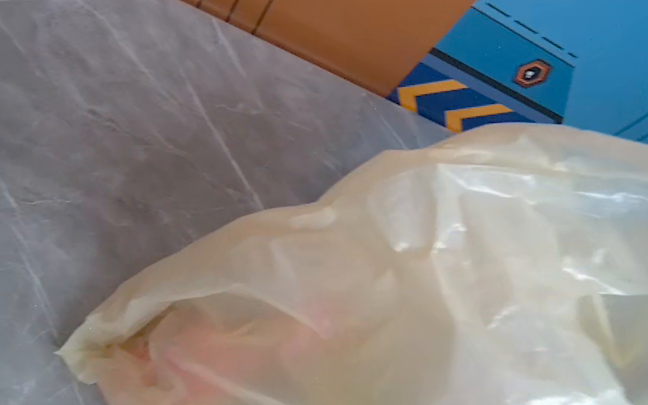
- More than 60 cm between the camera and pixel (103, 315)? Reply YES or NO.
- NO
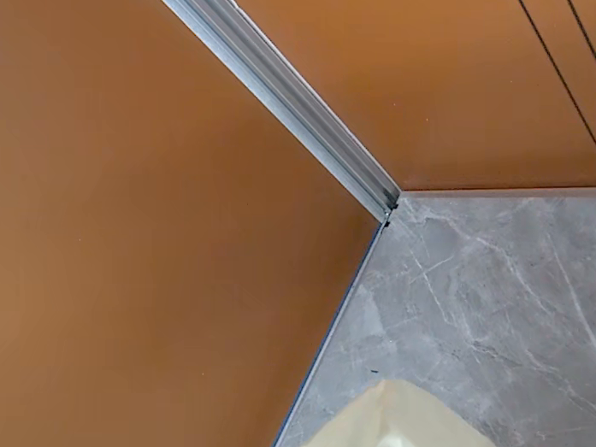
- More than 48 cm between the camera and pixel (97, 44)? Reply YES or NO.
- YES
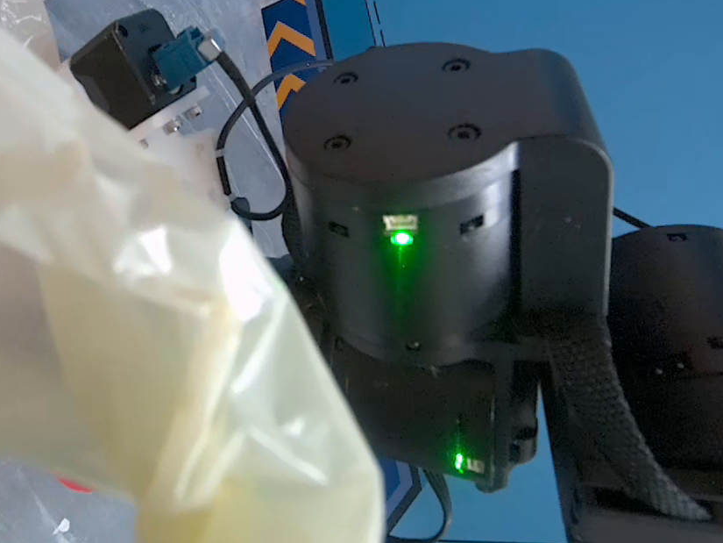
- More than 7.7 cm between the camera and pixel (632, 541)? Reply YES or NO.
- YES
